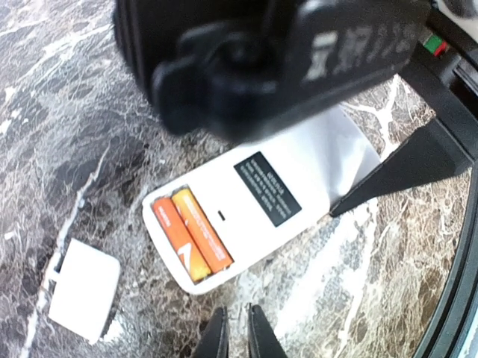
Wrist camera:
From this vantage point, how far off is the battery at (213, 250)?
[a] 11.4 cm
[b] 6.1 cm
a
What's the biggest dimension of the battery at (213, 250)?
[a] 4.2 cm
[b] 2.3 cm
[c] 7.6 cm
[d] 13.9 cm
a
